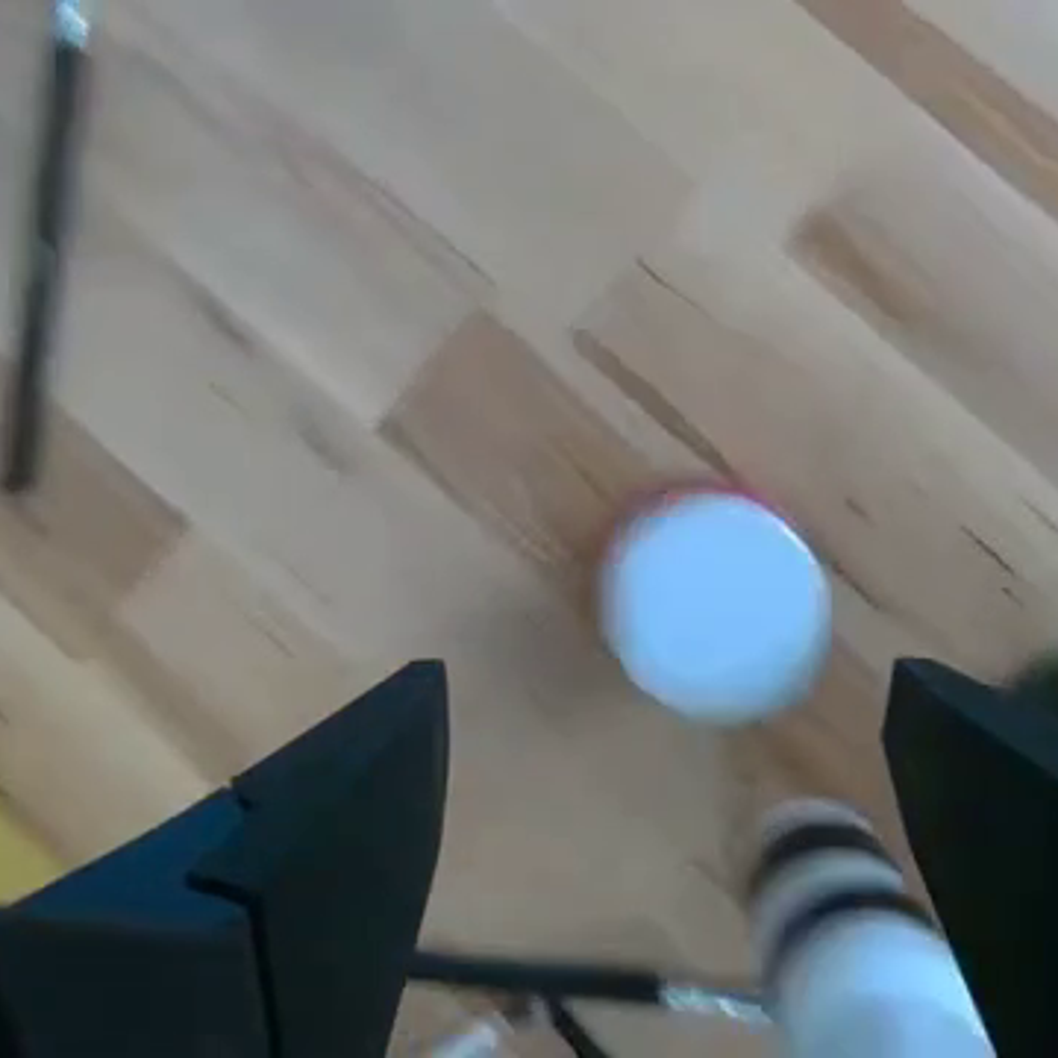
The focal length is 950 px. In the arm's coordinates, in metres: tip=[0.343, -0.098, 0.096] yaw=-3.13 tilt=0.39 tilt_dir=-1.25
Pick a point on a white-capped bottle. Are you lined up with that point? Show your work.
White-capped bottle: at (715, 603)
Spot straight below the gripper: (686, 682)
Offset right in the image: about 0.003 m
Offset up in the image: about 0.009 m
Image right, in the arm's axes = (cos(yaw), sin(yaw)) = (cos(-3.13), sin(-3.13)) = (-1.000, -0.012)
Image up, in the arm's axes = (-sin(yaw), cos(yaw)) = (0.012, -1.000)
Move = offset right * image right + offset up * image up = 0.003 * (-1.000, -0.012) + 0.009 * (0.012, -1.000) = (-0.003, -0.009) m
Goal = tip + move = (0.343, -0.098) + (-0.003, -0.009) = (0.340, -0.107) m
Distance to move = sqrt((-0.003)^2 + (-0.009)^2) = 0.009 m
Lined up (within 0.02 m)? 0.009 < 0.02, so yes
